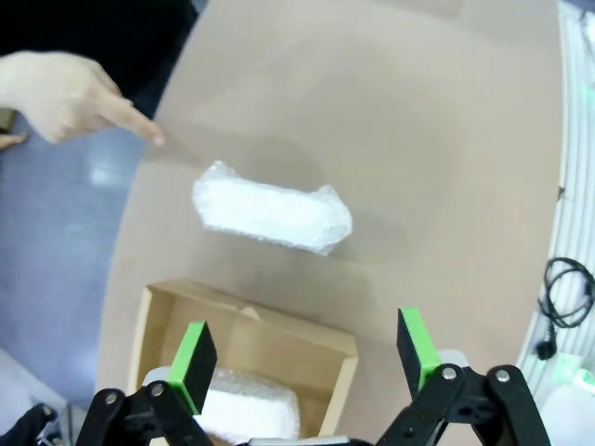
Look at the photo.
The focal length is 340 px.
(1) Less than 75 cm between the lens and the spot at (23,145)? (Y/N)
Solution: N
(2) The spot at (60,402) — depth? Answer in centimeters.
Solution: 144 cm
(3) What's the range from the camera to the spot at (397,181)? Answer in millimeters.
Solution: 410 mm
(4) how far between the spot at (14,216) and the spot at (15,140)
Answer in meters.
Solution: 0.49 m
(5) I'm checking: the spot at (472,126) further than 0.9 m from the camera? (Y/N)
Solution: N
